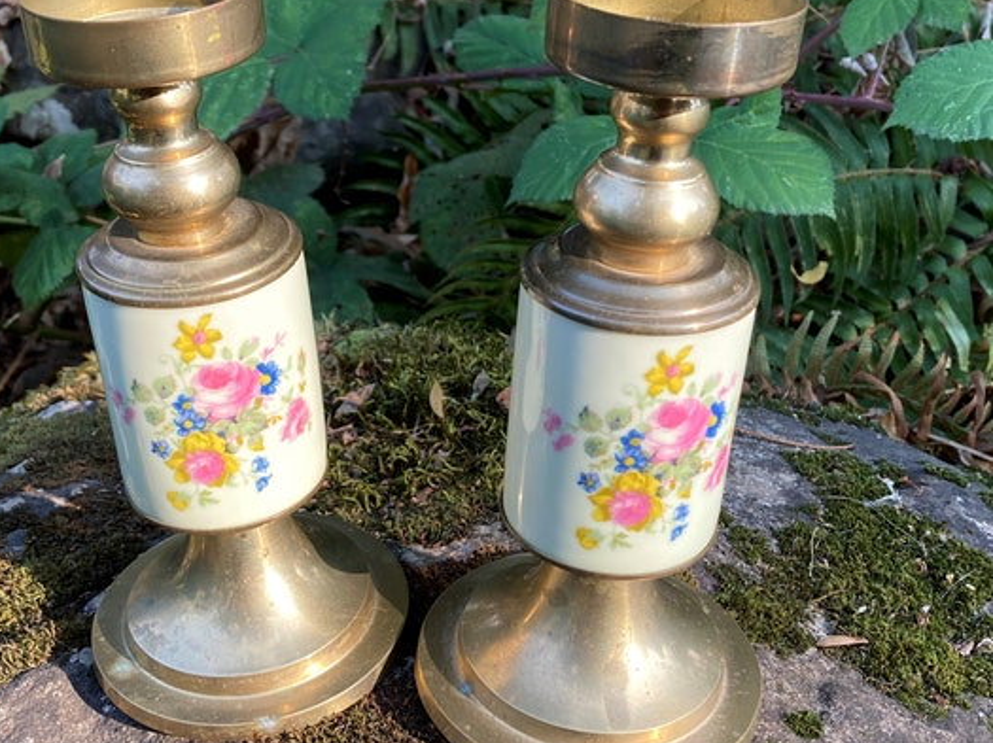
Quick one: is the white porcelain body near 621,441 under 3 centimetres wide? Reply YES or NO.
NO
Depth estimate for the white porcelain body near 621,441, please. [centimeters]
36.9
